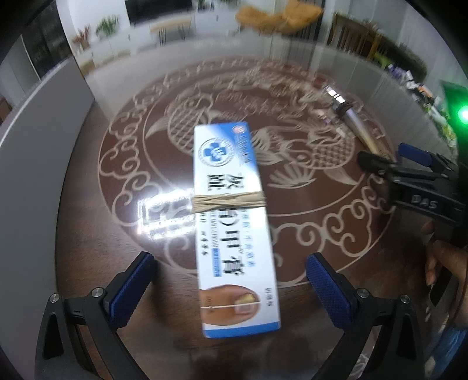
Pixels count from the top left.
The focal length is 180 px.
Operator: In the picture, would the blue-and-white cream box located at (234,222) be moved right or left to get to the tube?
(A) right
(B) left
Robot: (A)
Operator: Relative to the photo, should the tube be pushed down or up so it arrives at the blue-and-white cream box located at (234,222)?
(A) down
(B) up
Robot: (A)
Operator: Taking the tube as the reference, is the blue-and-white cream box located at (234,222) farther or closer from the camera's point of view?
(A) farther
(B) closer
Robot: (B)
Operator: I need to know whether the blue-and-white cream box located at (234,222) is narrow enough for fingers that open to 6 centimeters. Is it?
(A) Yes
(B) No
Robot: (A)
